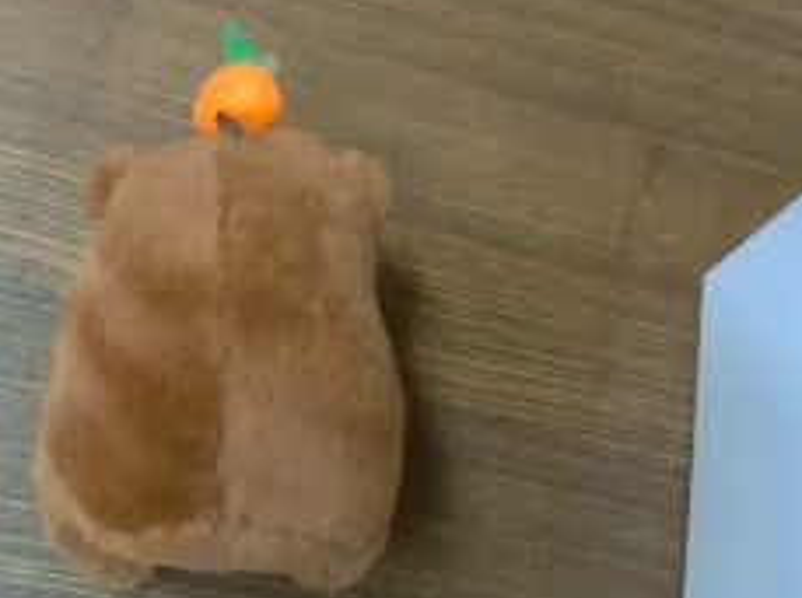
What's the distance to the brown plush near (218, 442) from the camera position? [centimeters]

22.0

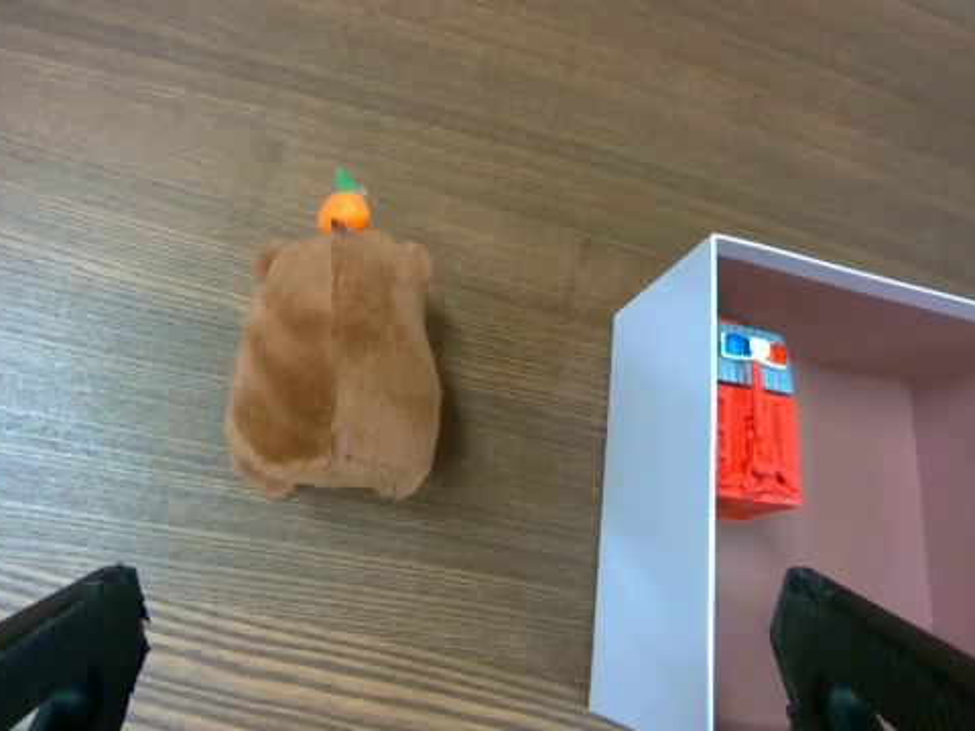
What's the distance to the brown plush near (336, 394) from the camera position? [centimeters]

21.9

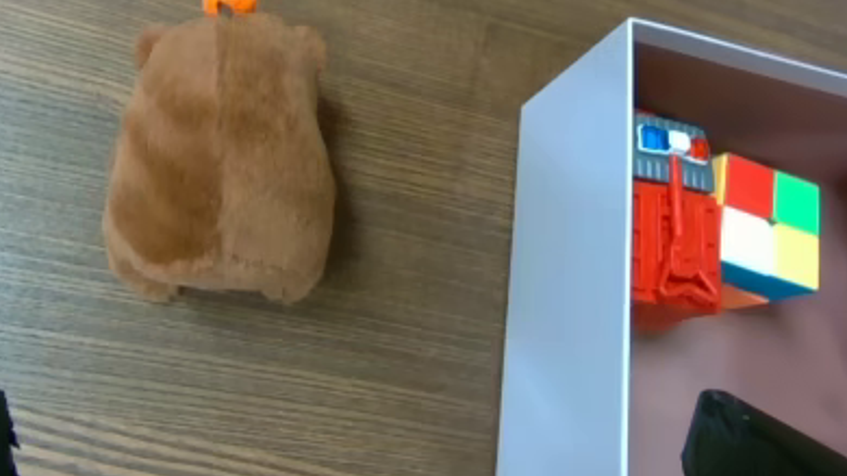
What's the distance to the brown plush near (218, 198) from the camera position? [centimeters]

21.7

